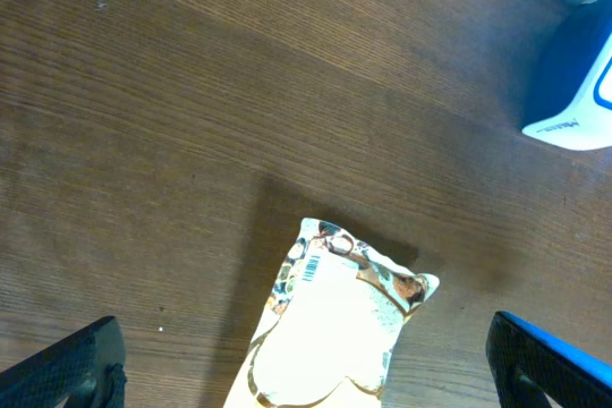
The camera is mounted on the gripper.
Give me the fingertip distance to the packet at (346, 296).
A) 3.9 in
B) 8.5 in

B)

